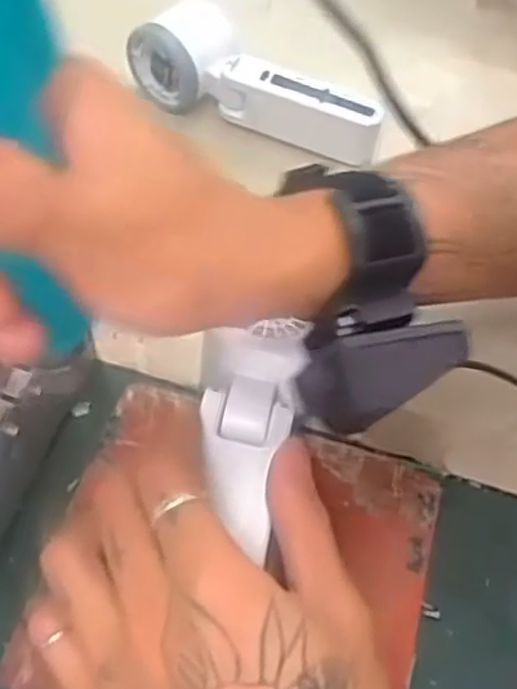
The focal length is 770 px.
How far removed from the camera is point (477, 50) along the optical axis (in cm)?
52.9

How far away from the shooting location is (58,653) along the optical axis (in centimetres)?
28.0

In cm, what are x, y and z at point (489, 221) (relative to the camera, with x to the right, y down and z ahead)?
(8.8, -4.7, 29.4)

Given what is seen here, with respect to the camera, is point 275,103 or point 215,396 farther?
point 275,103

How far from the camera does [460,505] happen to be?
0.379m

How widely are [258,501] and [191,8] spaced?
324mm

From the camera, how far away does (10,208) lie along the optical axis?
17.6 centimetres

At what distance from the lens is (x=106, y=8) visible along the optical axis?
58.5 centimetres

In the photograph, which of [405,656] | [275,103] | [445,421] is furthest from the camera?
[275,103]

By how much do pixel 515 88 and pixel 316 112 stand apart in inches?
6.26

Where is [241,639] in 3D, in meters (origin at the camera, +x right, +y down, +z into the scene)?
(-0.005, 0.088, 0.247)

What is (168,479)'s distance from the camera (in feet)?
0.915

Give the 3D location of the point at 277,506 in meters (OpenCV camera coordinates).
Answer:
(0.007, 0.060, 0.303)

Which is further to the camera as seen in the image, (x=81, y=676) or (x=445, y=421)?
(x=445, y=421)

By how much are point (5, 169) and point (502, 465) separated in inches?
11.55

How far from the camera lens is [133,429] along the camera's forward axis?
0.342 metres

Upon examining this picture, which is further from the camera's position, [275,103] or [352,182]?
[275,103]

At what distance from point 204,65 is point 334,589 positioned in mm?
322

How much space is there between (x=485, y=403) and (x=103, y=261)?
0.850 feet

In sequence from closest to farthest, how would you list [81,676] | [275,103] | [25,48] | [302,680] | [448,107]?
1. [25,48]
2. [302,680]
3. [81,676]
4. [275,103]
5. [448,107]

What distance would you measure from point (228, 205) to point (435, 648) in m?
0.220

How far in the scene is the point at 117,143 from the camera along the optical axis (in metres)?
0.210

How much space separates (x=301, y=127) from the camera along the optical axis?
470 mm
